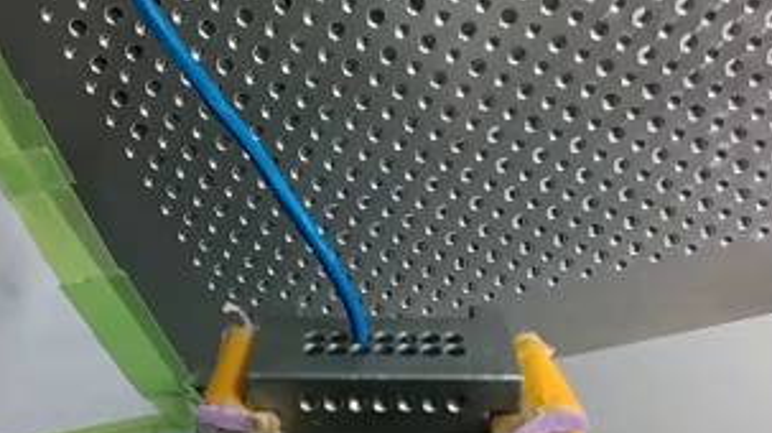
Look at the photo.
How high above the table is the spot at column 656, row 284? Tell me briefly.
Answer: Relative to the table, the height of the spot at column 656, row 284 is 0.0 centimetres.
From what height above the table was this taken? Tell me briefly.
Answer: The lens's height over the table is 35.8 centimetres.
